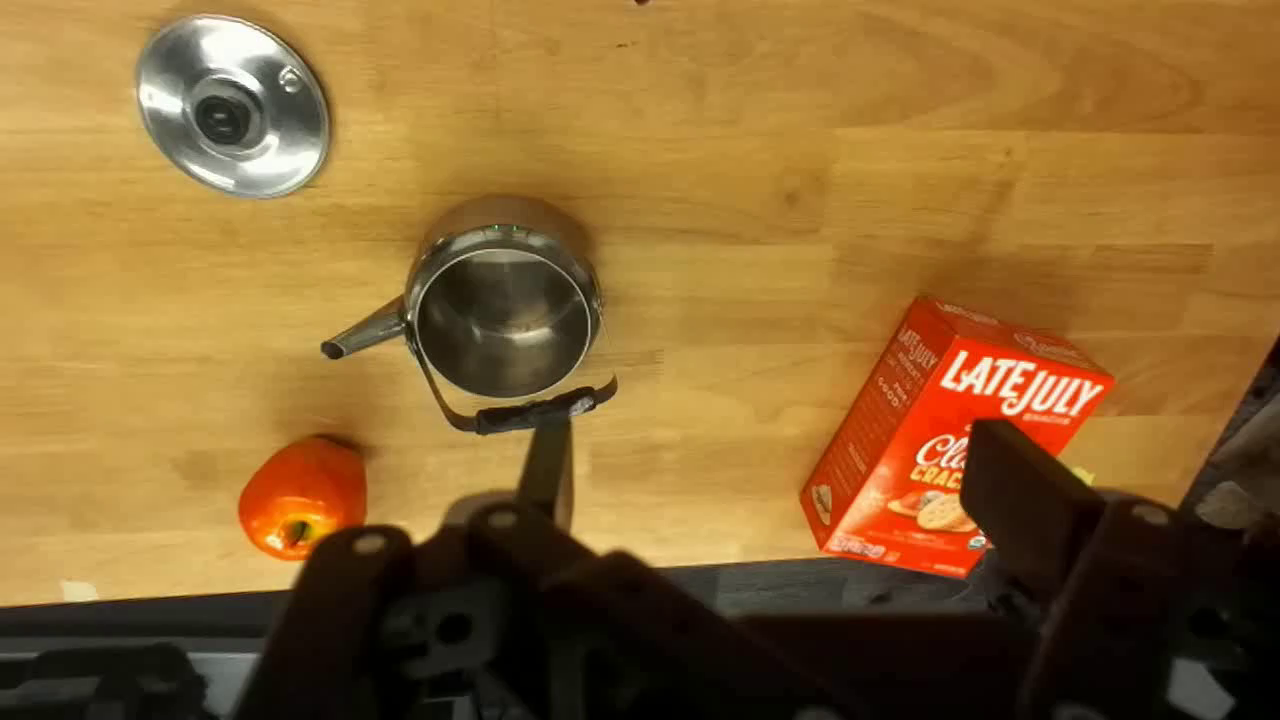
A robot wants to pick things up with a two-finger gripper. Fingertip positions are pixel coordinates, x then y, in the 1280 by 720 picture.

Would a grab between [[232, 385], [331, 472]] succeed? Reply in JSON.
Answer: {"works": false, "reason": "finger_hits_object"}

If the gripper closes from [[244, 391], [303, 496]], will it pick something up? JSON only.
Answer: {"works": false, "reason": "finger_hits_object"}

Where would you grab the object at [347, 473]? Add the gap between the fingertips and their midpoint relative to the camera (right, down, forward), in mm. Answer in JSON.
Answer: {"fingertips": [[245, 450], [339, 527]], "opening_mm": 82, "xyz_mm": [-227, 82, 478]}

